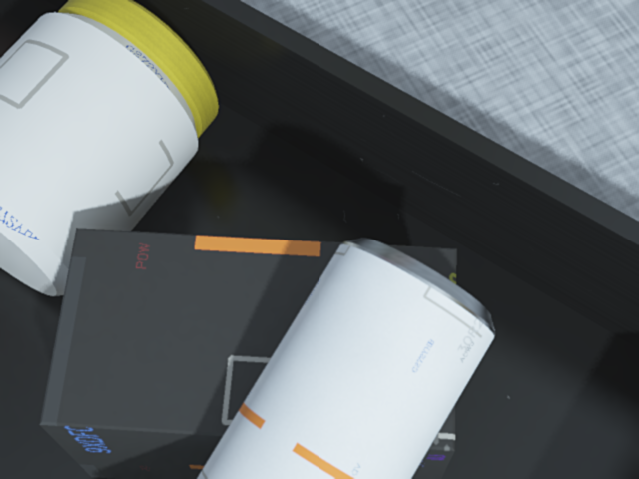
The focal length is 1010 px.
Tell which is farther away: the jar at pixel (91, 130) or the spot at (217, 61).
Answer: The spot at (217, 61).
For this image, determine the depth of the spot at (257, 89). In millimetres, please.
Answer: 423 mm.
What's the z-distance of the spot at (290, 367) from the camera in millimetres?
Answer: 284 mm.
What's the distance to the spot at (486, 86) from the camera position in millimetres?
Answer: 462 mm.
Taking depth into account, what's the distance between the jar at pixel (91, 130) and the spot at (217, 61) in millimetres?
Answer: 80 mm.
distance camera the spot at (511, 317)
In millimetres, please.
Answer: 411 mm.
